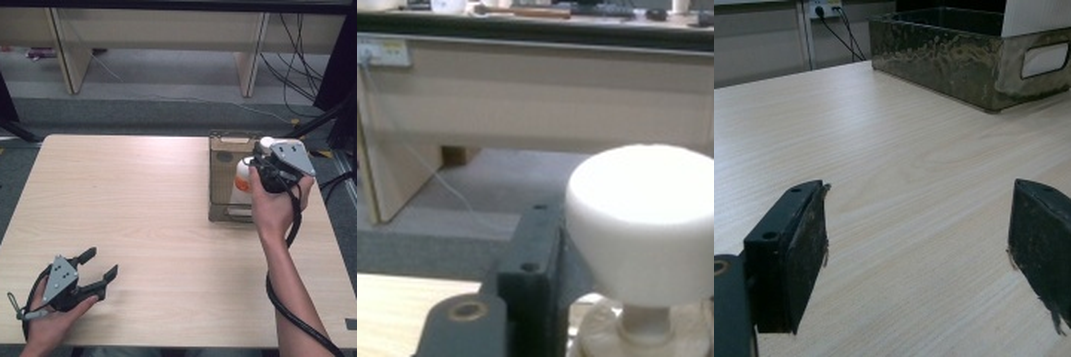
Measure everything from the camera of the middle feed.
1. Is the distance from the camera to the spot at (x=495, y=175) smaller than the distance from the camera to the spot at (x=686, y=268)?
nope
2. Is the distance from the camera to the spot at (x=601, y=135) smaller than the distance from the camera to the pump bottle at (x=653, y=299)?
nope
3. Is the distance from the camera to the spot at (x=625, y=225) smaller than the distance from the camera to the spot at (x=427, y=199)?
yep
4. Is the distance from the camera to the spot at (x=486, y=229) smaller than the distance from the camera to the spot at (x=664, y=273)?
nope
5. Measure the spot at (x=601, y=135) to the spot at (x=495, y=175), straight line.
0.746 metres
